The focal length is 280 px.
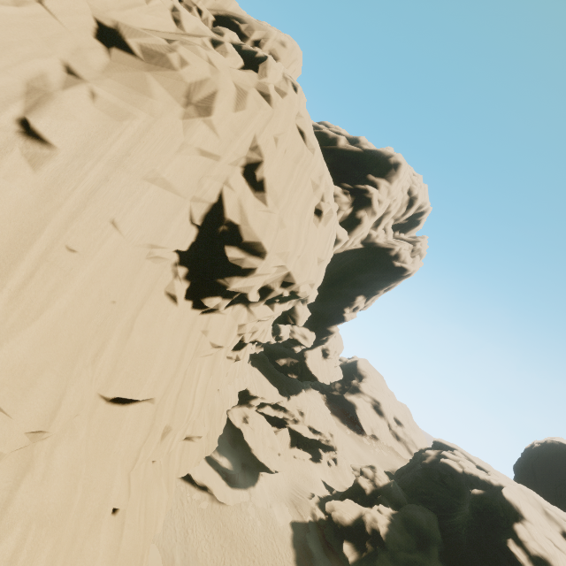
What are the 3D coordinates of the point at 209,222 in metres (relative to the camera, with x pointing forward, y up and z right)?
(11.43, 2.45, -2.98)

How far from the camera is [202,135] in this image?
9.25 m

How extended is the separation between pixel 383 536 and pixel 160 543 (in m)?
22.3

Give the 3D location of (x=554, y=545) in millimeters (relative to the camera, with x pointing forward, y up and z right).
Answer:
(27375, -25365, 26306)

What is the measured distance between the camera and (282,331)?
36.5 meters

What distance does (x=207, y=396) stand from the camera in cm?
1377

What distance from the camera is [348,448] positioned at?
72.6 m

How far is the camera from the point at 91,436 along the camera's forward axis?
25.4ft

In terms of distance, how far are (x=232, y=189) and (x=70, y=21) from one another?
21.5ft

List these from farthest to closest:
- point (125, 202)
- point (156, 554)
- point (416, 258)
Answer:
1. point (416, 258)
2. point (156, 554)
3. point (125, 202)

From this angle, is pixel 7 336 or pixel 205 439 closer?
pixel 7 336

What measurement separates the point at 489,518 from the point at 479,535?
2.08 meters

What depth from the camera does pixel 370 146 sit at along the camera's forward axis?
34.4 m

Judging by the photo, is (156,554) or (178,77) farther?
(156,554)

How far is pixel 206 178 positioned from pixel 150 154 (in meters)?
2.61

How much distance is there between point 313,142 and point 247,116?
5.91 meters

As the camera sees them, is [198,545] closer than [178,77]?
No

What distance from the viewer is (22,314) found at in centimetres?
568

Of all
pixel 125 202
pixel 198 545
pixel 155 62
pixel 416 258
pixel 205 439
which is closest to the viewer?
pixel 125 202

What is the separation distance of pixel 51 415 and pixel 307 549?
37.3 m

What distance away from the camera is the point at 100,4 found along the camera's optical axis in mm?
9516

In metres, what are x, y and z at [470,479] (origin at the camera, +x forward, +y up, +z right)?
(35.53, -24.71, 23.48)

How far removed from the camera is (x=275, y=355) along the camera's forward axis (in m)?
51.7
